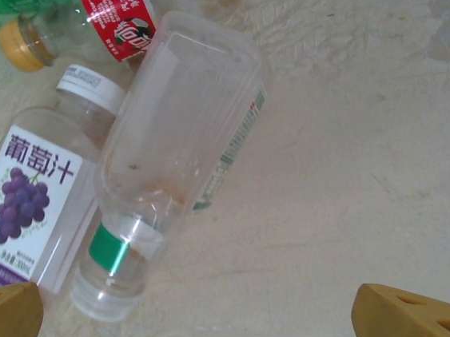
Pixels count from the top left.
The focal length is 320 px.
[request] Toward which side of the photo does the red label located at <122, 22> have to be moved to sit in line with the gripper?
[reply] right
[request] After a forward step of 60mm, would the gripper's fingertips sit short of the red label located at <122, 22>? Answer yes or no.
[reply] yes
